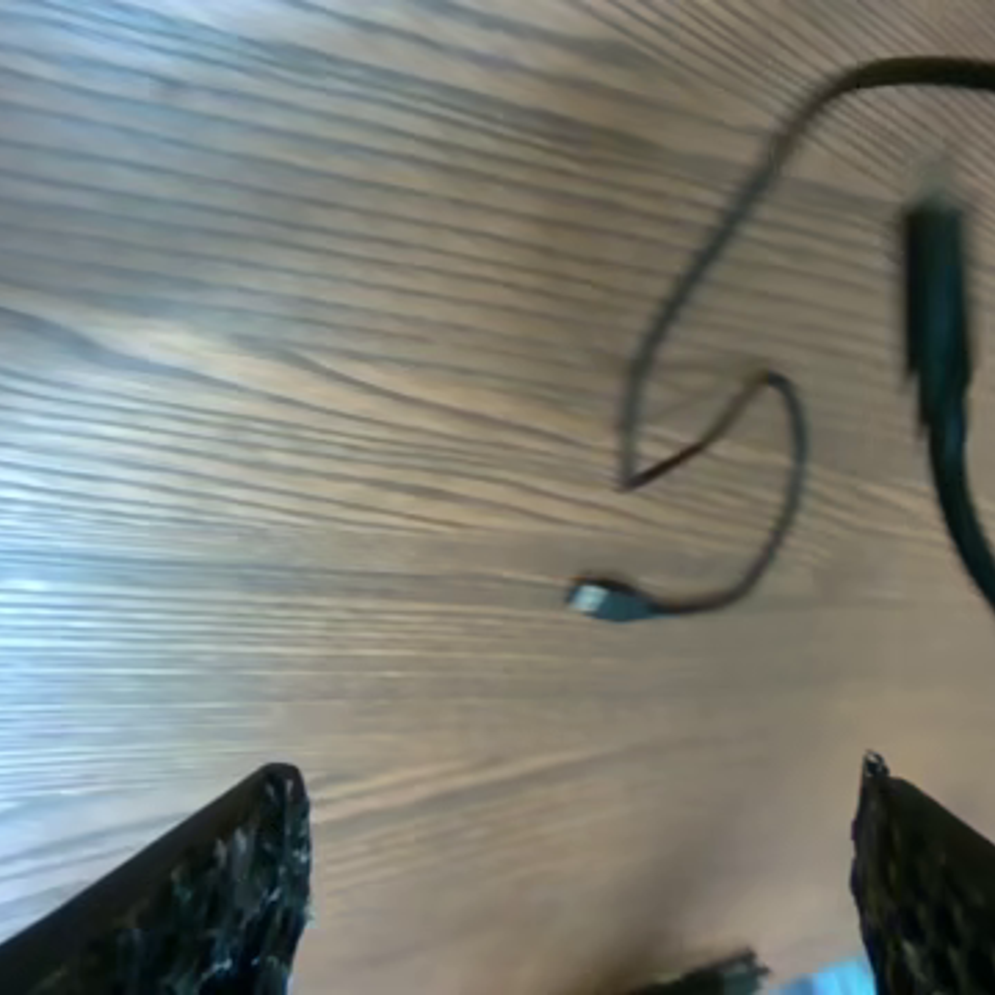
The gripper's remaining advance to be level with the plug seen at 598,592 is twenty-six centimetres.
